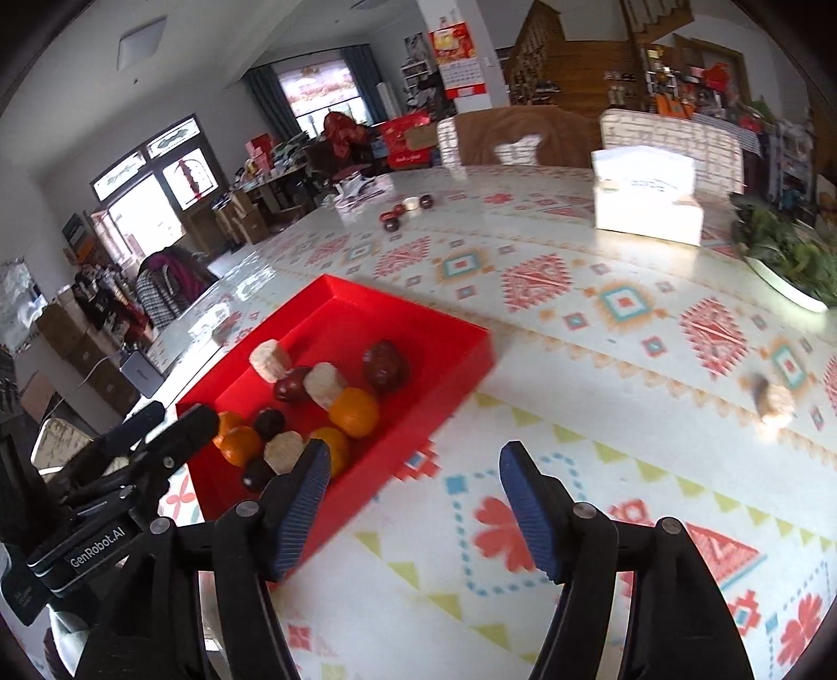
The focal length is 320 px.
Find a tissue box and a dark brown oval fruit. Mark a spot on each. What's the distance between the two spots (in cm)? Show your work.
Tissue box: pixel (626, 211), depth ~ 28.0 cm
Dark brown oval fruit: pixel (289, 391), depth ~ 25.4 cm
Offset in the image plane ~ 40.1 cm
Depth offset = 28.0 - 25.4 = 2.6 cm
Straight-line distance = sqrt(offset in the image plane**2 + depth offset**2) = sqrt(40.1**2 + 2.6**2) = 40.2 cm
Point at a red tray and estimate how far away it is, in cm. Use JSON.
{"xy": [332, 319], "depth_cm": 34.3}
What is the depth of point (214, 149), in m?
3.605
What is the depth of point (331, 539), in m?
0.177
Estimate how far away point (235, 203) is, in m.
3.402
